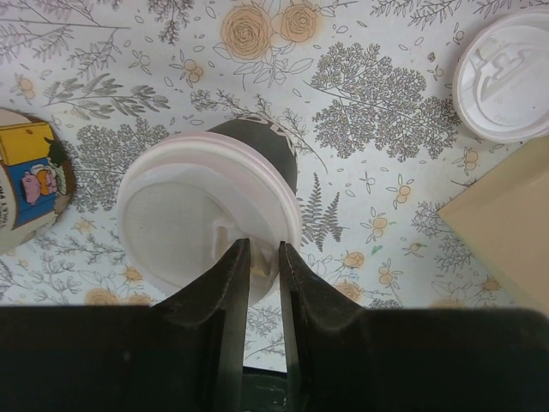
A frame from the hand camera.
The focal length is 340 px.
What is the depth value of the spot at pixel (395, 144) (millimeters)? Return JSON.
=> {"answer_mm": 284}
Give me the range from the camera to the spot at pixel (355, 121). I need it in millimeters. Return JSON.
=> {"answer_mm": 279}
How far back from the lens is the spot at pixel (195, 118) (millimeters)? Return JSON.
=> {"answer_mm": 284}
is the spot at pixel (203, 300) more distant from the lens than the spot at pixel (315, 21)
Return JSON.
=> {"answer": false}
